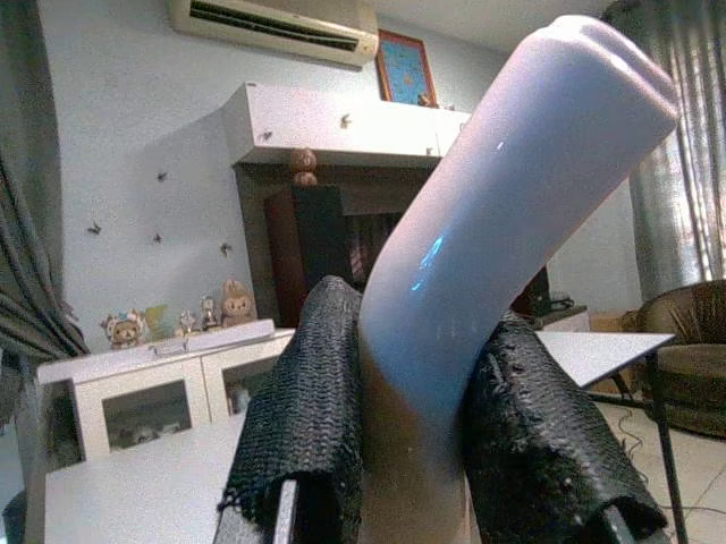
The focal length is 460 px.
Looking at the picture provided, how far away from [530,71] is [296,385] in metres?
0.055

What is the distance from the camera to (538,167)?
0.211 ft

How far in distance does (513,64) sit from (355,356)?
53mm

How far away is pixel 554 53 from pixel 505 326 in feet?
0.139

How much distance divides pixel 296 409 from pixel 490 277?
33 millimetres

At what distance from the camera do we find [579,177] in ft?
0.215

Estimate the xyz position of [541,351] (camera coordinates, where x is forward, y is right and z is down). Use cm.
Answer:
(7.8, 3.0, 1.4)

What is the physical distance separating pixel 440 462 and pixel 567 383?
0.024 m

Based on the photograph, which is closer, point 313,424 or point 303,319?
point 313,424

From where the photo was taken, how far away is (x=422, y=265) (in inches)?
2.71

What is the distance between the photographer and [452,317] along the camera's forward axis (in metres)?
0.068

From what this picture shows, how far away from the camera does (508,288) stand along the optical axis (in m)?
0.070

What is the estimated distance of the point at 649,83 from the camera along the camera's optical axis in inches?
2.52

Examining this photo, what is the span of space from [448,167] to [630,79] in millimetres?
27

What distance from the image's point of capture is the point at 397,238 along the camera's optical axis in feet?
0.247

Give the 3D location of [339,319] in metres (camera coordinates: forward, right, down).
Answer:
(0.078, -0.004, 0.009)

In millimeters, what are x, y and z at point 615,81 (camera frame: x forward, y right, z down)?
(62, 34, -25)

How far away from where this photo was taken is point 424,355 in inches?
2.72

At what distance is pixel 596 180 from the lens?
0.067 meters
